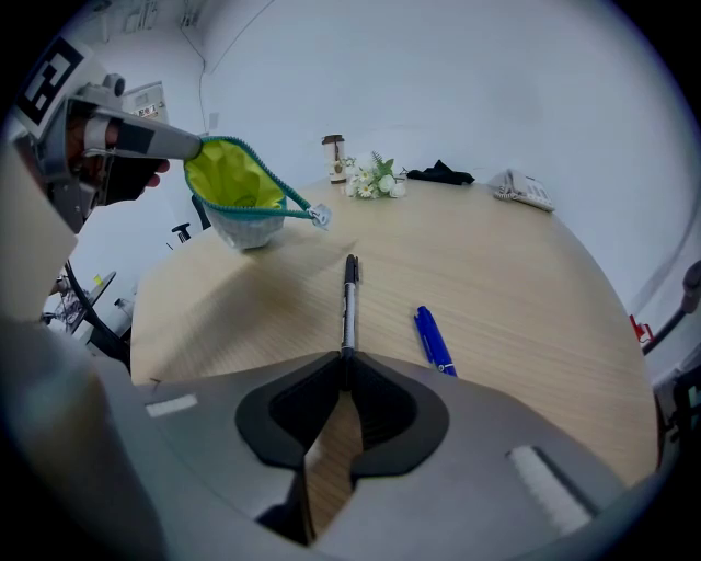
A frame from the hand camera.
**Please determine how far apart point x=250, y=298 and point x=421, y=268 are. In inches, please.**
7.8 in

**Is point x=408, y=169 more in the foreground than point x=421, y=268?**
no

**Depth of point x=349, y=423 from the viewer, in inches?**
3.2 in

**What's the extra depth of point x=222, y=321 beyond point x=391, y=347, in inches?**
1.3 in

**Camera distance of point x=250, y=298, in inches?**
6.8 in

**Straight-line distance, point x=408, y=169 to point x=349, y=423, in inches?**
34.5 in

